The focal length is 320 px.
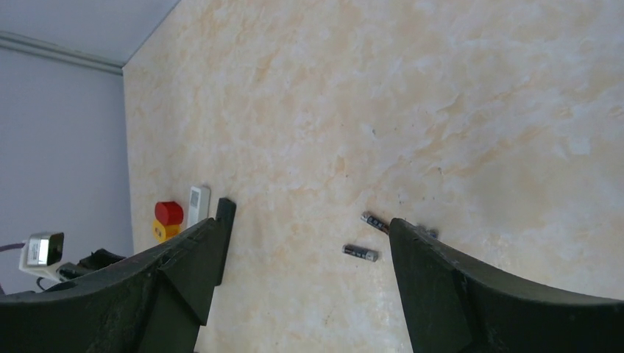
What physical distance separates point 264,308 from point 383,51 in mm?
383

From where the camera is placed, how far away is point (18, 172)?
0.712 m

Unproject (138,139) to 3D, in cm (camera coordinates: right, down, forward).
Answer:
(-43.3, -9.8, 78.8)

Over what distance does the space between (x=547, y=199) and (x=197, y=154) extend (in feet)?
1.763

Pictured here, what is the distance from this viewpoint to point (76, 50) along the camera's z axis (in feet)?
2.660

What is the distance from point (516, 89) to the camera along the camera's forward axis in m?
0.263

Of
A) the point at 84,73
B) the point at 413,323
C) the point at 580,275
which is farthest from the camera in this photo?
the point at 84,73

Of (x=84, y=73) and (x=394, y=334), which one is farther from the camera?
(x=84, y=73)

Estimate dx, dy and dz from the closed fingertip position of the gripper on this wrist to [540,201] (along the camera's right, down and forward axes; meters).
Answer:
(0.186, -0.002, 0.102)

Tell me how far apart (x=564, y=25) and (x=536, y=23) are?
0.76 inches

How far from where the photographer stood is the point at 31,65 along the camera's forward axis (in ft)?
2.513

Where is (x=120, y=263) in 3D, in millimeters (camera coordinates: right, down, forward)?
(-55, 24, 90)

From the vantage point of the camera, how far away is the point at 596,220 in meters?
0.229

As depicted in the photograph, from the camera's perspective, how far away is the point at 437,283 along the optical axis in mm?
92

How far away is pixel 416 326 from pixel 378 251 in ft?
0.792

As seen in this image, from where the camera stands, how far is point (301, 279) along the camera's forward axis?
42.1 centimetres

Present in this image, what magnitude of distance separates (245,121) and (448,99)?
31.2 cm

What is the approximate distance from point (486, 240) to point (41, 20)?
0.952 meters

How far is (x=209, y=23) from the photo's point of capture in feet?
1.900

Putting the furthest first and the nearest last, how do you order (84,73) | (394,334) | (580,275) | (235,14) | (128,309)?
1. (84,73)
2. (235,14)
3. (394,334)
4. (580,275)
5. (128,309)

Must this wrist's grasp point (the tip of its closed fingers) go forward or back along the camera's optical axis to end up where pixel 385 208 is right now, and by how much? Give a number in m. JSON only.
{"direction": "forward", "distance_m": 0.192}

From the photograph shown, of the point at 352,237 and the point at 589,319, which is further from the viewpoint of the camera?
the point at 352,237

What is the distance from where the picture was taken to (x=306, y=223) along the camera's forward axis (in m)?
0.417

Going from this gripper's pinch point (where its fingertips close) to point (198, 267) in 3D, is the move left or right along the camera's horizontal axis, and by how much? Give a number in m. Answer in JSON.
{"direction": "left", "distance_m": 0.037}

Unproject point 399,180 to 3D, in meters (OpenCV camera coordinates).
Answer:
(0.090, 0.002, 0.331)

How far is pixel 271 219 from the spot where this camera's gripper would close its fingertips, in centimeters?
32.0
